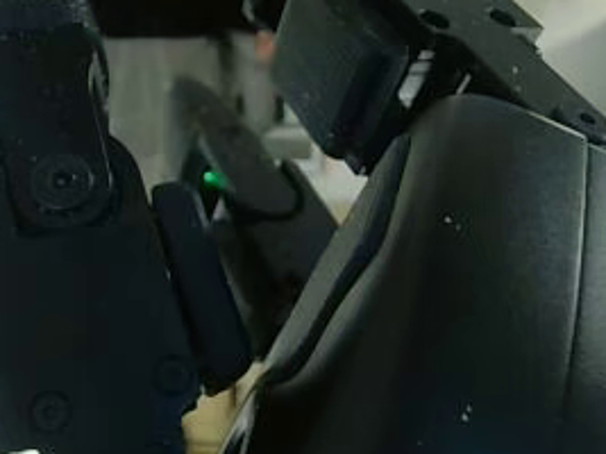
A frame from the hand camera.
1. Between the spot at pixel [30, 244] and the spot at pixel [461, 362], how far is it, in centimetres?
4.8 centimetres.
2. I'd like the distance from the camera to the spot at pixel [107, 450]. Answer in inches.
2.8 inches.
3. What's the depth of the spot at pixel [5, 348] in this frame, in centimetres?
7.1 centimetres.
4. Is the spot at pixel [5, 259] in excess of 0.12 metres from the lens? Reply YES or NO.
NO.
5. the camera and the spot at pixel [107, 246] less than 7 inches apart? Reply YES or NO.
YES.
